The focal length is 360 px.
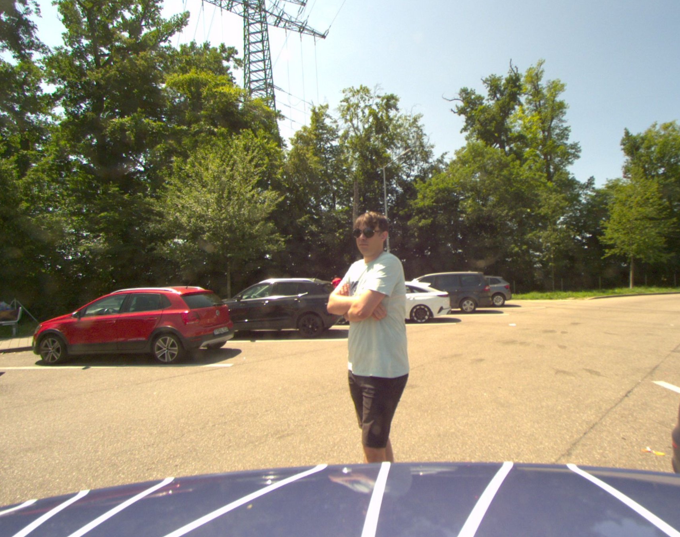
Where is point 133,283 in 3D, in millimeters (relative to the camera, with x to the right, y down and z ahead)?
(-11282, 887, 22018)

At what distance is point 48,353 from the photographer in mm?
7875

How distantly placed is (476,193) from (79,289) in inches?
1101

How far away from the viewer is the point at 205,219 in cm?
1733

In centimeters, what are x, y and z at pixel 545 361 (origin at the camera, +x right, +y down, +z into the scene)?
(391, 175, 628)

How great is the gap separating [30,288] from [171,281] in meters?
9.49

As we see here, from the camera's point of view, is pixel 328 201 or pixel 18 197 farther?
pixel 328 201

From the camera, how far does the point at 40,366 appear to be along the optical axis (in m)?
7.91

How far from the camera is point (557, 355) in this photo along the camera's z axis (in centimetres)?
672

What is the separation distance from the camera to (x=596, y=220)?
104 ft

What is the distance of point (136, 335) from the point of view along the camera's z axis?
291 inches

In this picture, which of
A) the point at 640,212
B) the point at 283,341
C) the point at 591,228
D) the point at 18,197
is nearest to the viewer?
the point at 283,341

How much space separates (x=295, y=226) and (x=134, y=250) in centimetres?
878

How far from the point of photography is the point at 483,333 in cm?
980

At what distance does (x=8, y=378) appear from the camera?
757cm

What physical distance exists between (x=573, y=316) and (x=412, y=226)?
1437 cm

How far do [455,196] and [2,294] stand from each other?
28.9m

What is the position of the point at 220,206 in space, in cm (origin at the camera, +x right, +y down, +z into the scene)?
(-483, -257, 1623)

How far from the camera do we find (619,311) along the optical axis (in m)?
13.3

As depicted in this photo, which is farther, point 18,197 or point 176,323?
point 18,197

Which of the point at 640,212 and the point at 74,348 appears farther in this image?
the point at 640,212

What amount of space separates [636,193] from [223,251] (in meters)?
27.6

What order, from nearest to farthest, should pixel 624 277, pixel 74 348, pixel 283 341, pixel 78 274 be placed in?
pixel 74 348 < pixel 283 341 < pixel 78 274 < pixel 624 277
